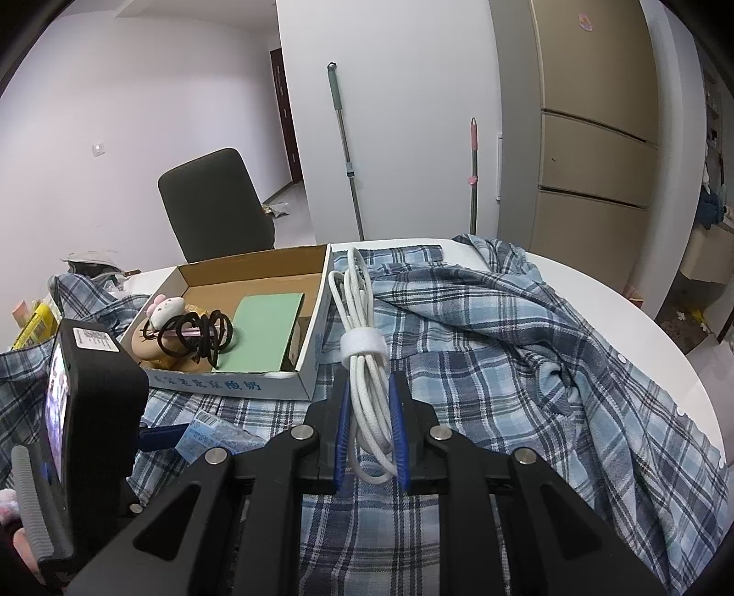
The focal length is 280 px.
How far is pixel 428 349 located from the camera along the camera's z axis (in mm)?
244

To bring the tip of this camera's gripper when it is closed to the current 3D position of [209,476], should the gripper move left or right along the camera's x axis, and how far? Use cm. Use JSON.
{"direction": "left", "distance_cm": 4.2}

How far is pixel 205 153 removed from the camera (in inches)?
80.12

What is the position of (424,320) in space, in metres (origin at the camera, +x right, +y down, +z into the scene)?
(0.058, 0.015, 0.277)

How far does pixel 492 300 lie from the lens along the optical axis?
0.229 metres

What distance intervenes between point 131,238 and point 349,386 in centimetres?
212.3

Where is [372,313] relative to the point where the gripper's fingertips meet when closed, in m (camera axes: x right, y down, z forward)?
(0.002, -0.033, 0.013)

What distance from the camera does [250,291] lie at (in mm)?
342

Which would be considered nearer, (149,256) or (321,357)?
(321,357)

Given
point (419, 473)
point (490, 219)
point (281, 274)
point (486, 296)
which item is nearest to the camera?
point (419, 473)

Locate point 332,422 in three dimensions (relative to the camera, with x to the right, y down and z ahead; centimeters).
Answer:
(-1.1, 3.8, 8.6)

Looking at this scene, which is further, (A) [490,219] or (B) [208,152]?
(B) [208,152]

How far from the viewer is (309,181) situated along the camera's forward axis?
4.260ft

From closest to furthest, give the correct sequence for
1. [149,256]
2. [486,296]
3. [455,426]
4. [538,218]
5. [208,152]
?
[455,426]
[486,296]
[538,218]
[149,256]
[208,152]

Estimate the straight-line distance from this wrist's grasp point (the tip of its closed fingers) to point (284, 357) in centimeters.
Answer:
11.6

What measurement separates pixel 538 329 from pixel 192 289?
432 millimetres

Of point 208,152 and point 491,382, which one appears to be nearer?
point 491,382

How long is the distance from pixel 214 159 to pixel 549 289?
3.495 ft

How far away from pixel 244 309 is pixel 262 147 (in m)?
3.604

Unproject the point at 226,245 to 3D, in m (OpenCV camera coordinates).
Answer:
(-0.586, -0.253, 1.069)

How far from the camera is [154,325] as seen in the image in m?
0.221

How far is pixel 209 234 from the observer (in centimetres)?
99.6

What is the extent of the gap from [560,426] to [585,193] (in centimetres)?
89.3

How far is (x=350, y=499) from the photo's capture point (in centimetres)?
15.0

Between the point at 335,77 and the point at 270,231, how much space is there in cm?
79.6

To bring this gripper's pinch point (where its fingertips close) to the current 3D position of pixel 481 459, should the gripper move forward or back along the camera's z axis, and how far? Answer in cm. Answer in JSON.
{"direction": "back", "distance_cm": 5.9}

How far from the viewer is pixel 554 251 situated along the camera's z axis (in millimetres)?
810
